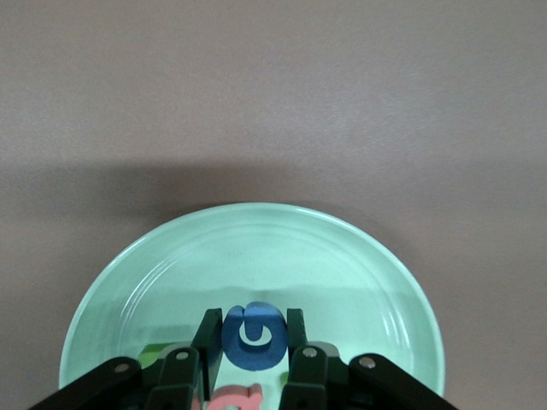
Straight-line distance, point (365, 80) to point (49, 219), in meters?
0.187 m.
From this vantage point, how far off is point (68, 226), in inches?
7.1 in.
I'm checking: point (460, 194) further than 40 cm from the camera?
No.
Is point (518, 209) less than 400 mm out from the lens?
Yes.
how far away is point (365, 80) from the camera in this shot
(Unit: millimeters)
176 mm.
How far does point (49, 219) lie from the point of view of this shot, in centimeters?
17.9 cm.
